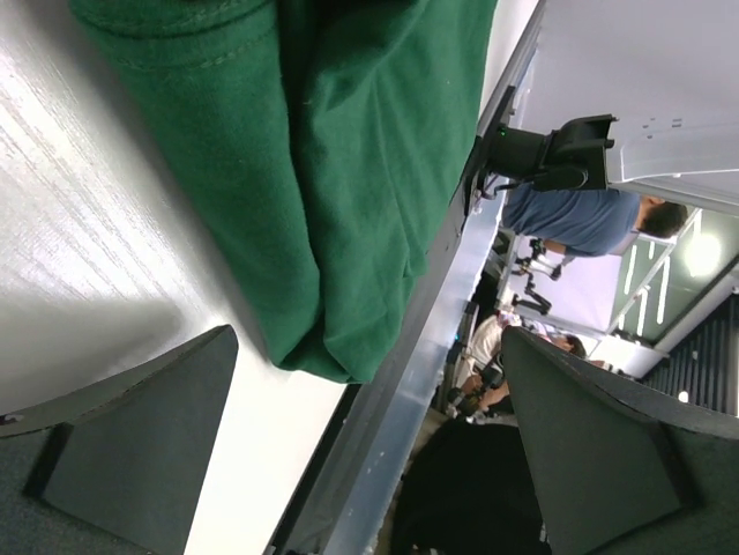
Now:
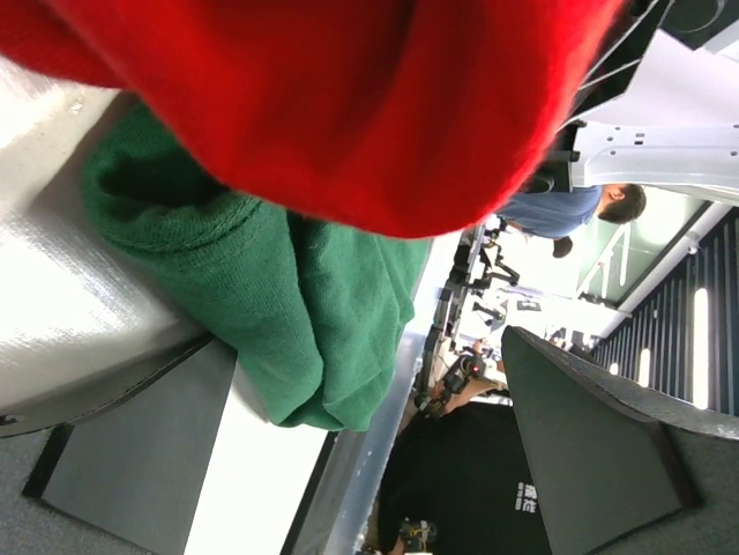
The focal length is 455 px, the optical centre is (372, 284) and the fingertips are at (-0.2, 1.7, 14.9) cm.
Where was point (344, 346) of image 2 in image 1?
[342, 254]
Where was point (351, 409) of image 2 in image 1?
[353, 352]
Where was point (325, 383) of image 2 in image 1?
[324, 308]
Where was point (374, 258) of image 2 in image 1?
[382, 181]
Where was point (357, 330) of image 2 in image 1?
[357, 239]
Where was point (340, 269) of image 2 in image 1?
[338, 155]
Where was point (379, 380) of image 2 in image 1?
[385, 325]
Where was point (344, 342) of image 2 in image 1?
[343, 249]
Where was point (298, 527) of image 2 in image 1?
[298, 506]
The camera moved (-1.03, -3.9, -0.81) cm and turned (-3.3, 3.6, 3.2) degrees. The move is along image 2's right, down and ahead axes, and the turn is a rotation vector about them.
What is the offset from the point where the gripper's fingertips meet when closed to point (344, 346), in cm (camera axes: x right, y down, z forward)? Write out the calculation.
Same point in image 1: (342, 254)
Lens distortion: small
With the camera's turn undone = (342, 254) rotated by (3.3, -3.6, -3.2) degrees = (311, 230)
Disparity in y = 230 − 346 = -116 px
Pixels from centre = 230 − 284 = -54 px
Depth = (focal length × move down − pixels from centre × move ahead) ÷ disparity = (455 × (-3.9) − (-54) × (-0.81)) ÷ (-116) = (-1774.5 − 43.74) ÷ (-116) = -1818.24 ÷ (-116) = 15.7 cm
Right of the camera = (x − centre x) × depth ÷ focal length = (344 − 372) × 15.7 ÷ 455 = -1.0 cm
Down from the camera = (y − centre y) × depth ÷ focal length = (346 − 284) × 15.7 ÷ 455 = 2.1 cm
Offset = (right, down, depth) − fingertips = (-1.0, 2.1, 15.7) − (-0.2, 1.7, 14.9) = (-0.8, 0.4, 0.8) cm
Between the fingers? yes
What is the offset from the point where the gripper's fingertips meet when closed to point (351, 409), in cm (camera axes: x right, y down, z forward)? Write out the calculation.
Same point in image 1: (353, 352)
Lens distortion: small
With the camera's turn undone = (353, 352) rotated by (3.3, -3.6, -3.2) degrees = (328, 327)
Disparity in y = 327 − 409 = -82 px
Pixels from centre = 327 − 284 = 43 px
Depth = (focal length × move down − pixels from centre × move ahead) ÷ disparity = (455 × (-3.9) − 43 × (-0.81)) ÷ (-82) = (-1774.5 − (-34.83)) ÷ (-82) = -1739.67 ÷ (-82) = 21.2 cm
Right of the camera = (x − centre x) × depth ÷ focal length = (351 − 372) × 21.2 ÷ 455 = -1.0 cm
Down from the camera = (y − centre y) × depth ÷ focal length = (409 − 284) × 21.2 ÷ 455 = 5.8 cm
Offset = (right, down, depth) − fingertips = (-1.0, 5.8, 21.2) − (-0.2, 1.7, 14.9) = (-0.8, 4.1, 6.3) cm
Between the fingers? no
